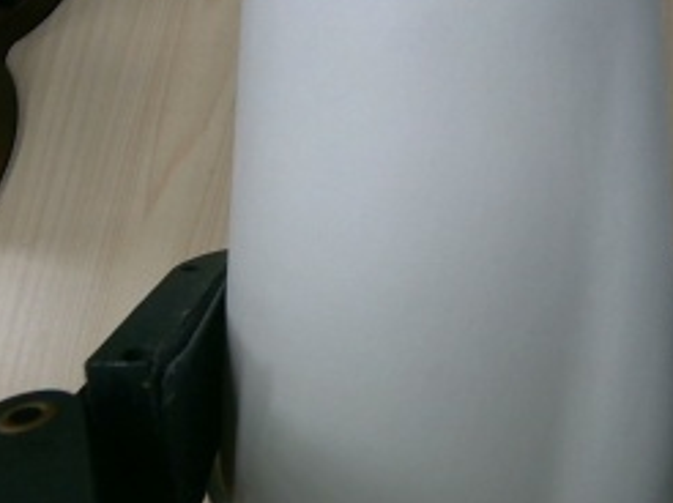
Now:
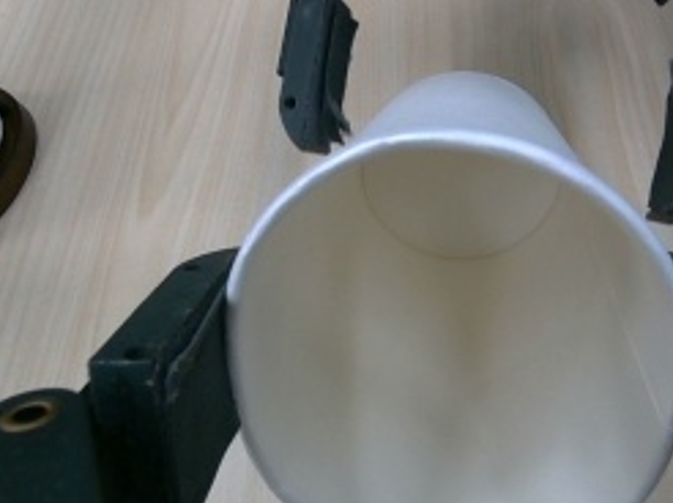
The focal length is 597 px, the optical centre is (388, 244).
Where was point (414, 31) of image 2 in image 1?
out of view
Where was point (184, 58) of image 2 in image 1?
out of view
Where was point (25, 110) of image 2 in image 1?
out of view
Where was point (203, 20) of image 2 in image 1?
out of view
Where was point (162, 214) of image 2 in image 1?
out of view
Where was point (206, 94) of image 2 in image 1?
out of view
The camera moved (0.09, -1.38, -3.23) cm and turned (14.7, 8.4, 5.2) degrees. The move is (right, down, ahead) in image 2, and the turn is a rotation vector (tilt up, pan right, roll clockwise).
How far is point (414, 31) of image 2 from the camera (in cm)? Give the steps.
Same point in image 1: out of view, so can't triangulate
Depth by eye ≈ 27.8 cm
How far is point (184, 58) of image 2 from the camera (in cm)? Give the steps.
Same point in image 1: out of view, so can't triangulate
Depth by eye ≈ 30.6 cm
